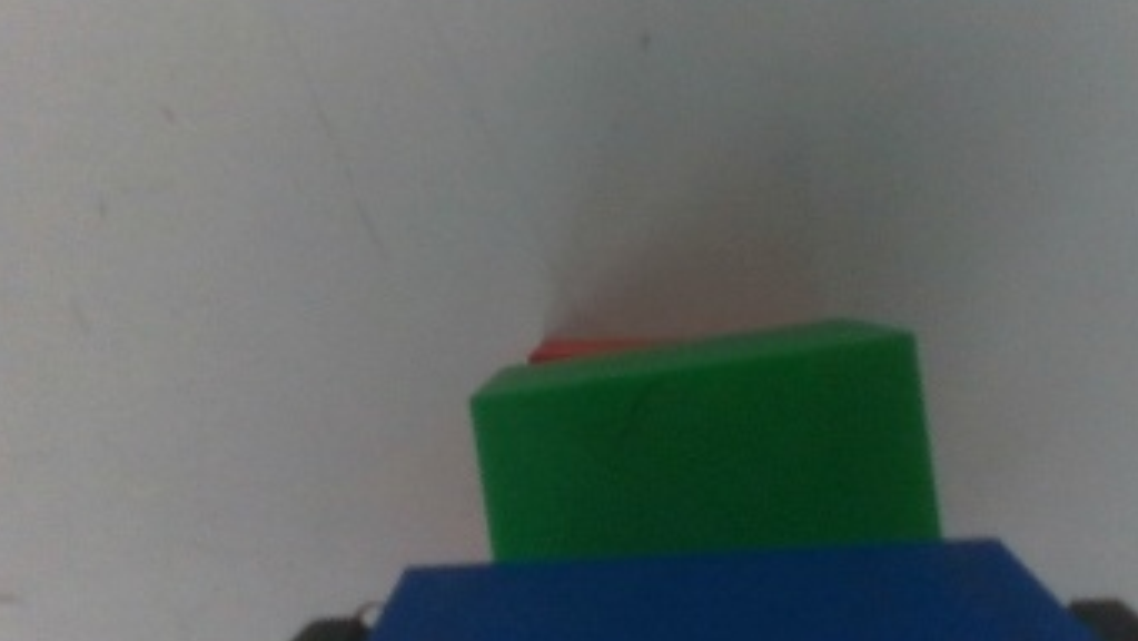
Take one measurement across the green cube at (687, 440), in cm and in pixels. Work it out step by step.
Physical size ≈ 5.1 cm
Edge pixels: (477, 451), (927, 428)
Size in the image = √((927 - 477)² + (451 - 428)²) = 451 px
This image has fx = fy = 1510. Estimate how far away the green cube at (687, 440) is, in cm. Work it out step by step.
Depth = focal length × physical size / size in the image = 1510 × 5.1 / 451 = 17.1 cm
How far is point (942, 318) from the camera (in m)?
0.27
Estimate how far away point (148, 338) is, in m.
0.26
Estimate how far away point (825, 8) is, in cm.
26.4
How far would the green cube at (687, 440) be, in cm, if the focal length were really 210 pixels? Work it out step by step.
Depth = focal length × physical size / size in the image = 210 × 5.1 / 451 = 2.4 cm
